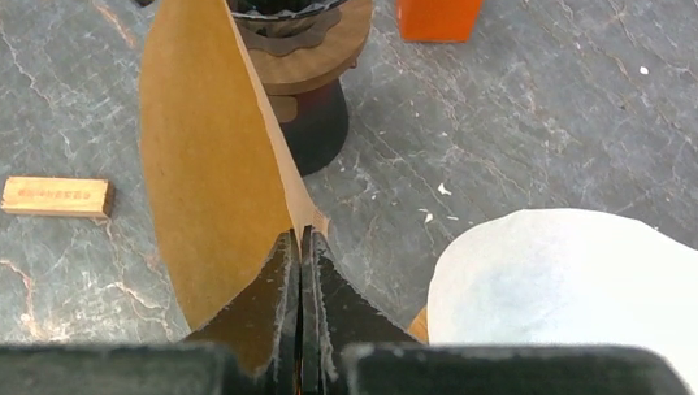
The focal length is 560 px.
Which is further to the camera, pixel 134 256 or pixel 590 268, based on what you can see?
pixel 134 256

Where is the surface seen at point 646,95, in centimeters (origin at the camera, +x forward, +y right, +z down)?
(46.3, 23.7, -8.2)

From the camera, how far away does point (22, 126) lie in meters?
0.418

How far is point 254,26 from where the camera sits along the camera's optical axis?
0.264m

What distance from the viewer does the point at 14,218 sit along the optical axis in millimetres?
392

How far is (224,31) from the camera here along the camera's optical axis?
0.148 metres

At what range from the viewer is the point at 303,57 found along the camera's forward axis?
28.8 cm

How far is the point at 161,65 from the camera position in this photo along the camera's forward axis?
0.520 feet

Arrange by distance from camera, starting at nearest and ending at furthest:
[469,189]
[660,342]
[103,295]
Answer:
[660,342]
[103,295]
[469,189]

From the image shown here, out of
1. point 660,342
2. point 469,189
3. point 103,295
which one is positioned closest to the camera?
point 660,342

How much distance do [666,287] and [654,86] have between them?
1.136 ft

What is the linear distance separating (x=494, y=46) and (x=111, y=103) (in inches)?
12.44

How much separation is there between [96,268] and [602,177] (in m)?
0.376

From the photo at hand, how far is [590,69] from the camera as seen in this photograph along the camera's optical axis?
0.469m

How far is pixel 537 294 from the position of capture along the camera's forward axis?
0.173 m

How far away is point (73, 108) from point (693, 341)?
0.423m

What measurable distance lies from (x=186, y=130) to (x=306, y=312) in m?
0.082

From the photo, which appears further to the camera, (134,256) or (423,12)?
(423,12)

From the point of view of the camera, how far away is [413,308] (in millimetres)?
390

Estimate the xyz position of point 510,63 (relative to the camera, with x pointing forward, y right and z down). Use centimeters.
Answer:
(46.7, 13.1, -11.0)

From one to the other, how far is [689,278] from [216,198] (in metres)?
0.145

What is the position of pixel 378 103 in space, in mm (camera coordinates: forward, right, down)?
(446, 23, -75)

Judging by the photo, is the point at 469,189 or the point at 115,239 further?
the point at 469,189
